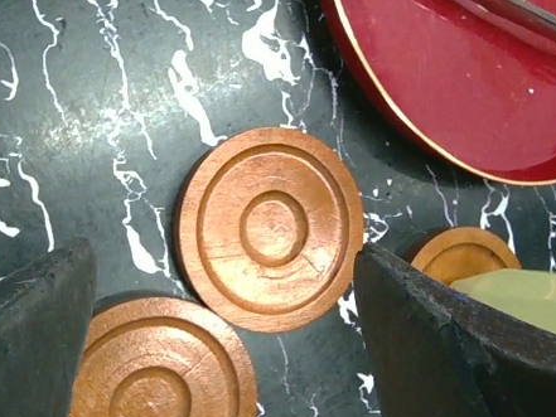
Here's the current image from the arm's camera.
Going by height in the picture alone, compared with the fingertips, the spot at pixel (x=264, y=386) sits lower.
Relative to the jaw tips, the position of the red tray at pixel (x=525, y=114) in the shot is higher.
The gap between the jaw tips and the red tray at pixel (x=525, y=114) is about 30.7cm.
